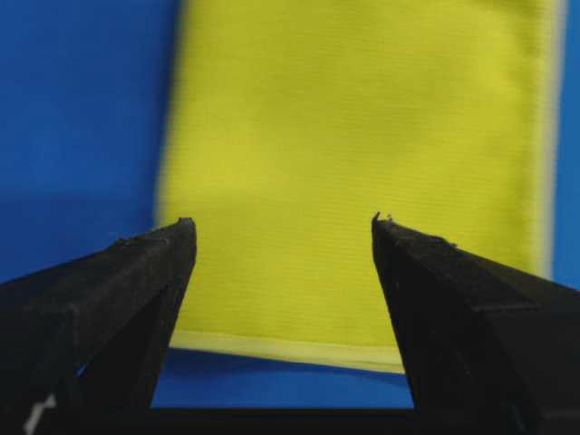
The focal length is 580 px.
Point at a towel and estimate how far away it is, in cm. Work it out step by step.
Position in the image: (362, 136)
Edge pixels: (160, 177), (550, 188)
Size in pixels = √((550 - 160)² + (188 - 177)²) = 390 px
Actual size ≈ 15.5 cm
Distance = focal length · actual size / size in pixels = 580 · 15.5 / 390 = 23.1 cm
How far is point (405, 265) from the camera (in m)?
0.13
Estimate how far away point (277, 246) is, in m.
0.23
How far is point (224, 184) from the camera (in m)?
0.23
